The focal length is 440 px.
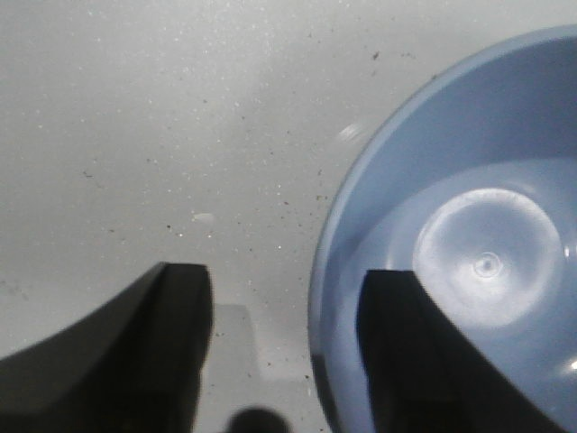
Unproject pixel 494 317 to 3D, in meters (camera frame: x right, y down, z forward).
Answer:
(0.077, 0.045, 0.167)

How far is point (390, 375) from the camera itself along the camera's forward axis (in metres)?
0.083

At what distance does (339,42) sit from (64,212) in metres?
0.117

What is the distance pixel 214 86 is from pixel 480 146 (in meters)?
0.095

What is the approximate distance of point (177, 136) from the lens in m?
0.162

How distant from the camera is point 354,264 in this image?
0.146 metres

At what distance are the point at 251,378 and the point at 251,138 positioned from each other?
8.9 centimetres

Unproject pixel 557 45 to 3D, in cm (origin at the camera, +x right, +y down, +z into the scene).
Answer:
(6.5, -3.7, 10.8)

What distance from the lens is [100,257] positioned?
163mm

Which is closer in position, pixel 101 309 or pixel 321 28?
pixel 101 309

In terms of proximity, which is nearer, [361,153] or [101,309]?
[101,309]

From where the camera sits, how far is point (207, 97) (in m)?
0.161

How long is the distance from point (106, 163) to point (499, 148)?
5.42 inches

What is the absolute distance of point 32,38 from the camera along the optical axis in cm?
15.9

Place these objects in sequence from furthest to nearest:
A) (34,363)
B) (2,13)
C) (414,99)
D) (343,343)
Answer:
(2,13)
(343,343)
(414,99)
(34,363)

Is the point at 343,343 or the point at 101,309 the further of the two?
the point at 343,343

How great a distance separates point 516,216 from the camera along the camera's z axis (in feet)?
0.540

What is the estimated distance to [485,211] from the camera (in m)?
0.164

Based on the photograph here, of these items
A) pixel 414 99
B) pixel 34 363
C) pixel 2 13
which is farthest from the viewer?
pixel 2 13

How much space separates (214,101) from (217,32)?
25 millimetres

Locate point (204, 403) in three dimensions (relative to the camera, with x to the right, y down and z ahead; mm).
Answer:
(-32, 77, 166)

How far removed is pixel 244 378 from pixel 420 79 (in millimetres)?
128

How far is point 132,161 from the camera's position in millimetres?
162
